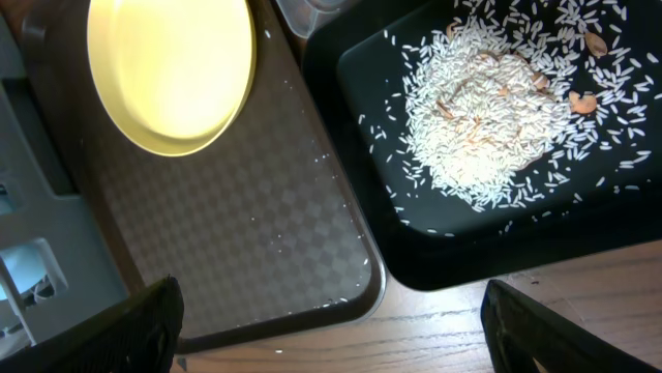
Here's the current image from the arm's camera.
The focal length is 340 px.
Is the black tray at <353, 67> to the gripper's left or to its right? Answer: right
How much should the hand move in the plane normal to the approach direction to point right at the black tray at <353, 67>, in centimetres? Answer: right 1.8 centimetres, up 4.7 centimetres
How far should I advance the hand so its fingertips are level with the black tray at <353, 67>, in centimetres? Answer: approximately 19.2 centimetres
